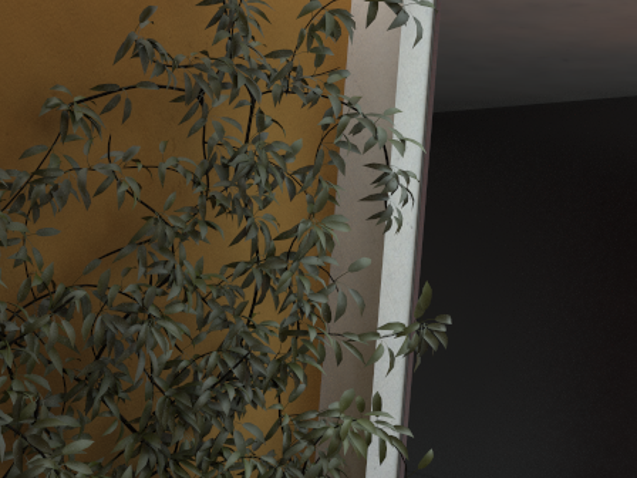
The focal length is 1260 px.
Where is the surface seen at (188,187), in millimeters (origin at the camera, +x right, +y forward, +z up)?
(-356, 3549, 142)

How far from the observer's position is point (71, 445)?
2891 millimetres

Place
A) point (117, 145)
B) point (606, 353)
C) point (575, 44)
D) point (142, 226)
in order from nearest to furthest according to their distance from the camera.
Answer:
point (142, 226), point (117, 145), point (575, 44), point (606, 353)

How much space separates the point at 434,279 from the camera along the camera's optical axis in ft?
27.1

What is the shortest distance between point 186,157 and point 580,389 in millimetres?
4201

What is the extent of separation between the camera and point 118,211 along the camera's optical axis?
11.2 ft

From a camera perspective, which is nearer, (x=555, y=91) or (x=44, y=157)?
(x=44, y=157)

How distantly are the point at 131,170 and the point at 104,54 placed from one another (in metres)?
0.31

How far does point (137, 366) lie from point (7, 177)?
76 cm

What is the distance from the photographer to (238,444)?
336 cm

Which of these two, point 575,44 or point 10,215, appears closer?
point 10,215

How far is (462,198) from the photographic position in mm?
8106

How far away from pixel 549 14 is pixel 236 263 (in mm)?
2408

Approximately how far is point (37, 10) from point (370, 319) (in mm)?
1231

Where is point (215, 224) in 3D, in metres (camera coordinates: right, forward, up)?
(-0.26, 3.32, 0.04)

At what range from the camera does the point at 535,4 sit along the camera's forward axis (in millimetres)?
5099

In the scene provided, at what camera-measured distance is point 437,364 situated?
8173 mm

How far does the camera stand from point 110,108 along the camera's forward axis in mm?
3263

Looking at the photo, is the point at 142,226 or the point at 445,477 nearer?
the point at 142,226

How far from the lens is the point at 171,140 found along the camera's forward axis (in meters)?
3.52

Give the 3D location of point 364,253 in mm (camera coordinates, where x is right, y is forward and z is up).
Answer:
(137, 3710, -44)

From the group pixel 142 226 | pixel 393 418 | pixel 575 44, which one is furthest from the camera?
pixel 575 44

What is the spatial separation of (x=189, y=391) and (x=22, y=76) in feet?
2.94
